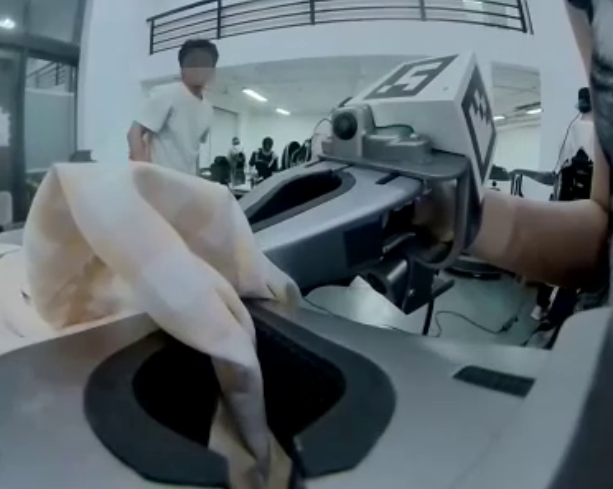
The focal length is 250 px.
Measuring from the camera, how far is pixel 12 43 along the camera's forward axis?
0.967 meters

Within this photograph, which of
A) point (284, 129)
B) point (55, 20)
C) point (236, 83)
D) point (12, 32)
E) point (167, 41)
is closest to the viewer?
point (12, 32)

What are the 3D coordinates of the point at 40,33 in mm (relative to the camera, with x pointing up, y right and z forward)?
(2811, -3550, 1289)

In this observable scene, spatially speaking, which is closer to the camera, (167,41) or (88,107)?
(88,107)

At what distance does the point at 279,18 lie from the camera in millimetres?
2689

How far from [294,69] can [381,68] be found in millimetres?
1350

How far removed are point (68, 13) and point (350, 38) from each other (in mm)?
4428

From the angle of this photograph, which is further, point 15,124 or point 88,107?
point 88,107

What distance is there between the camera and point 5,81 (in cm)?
113.6

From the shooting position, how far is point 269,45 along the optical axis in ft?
9.162

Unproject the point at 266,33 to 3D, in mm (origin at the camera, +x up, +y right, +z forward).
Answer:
(2976, -390, 2731)

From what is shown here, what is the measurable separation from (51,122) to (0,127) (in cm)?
81.7

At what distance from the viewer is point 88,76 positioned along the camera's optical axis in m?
2.133

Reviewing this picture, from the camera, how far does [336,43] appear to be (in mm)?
2708

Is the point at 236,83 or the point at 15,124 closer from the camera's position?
the point at 15,124

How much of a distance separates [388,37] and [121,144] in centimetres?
446.7

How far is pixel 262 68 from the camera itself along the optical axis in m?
3.190

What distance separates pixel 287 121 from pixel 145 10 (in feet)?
15.751

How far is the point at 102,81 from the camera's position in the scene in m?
2.409

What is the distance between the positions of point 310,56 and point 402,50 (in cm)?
123.2

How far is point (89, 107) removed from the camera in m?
2.365

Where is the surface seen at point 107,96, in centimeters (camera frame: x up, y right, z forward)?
(227.0, -305.8, 259.4)

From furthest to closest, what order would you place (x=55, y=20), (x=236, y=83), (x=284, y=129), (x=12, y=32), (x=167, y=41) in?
(x=284, y=129) → (x=236, y=83) → (x=167, y=41) → (x=55, y=20) → (x=12, y=32)
